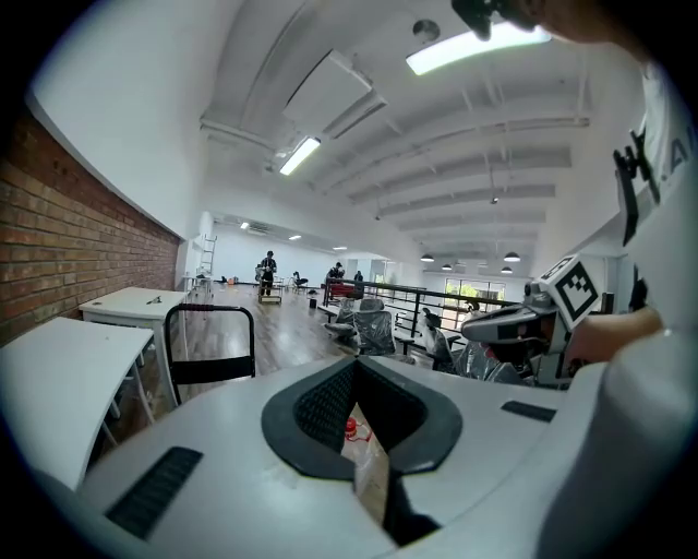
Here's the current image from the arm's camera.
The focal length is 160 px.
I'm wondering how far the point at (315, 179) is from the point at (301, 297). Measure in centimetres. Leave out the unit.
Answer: 378.5
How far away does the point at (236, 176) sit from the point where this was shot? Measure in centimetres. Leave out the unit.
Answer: 282.7
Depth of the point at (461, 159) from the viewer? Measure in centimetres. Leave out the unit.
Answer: 247.5
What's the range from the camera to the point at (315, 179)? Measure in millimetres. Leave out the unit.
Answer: 3705
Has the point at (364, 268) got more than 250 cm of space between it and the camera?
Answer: Yes.
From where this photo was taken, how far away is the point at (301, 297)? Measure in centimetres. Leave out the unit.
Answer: 562.4
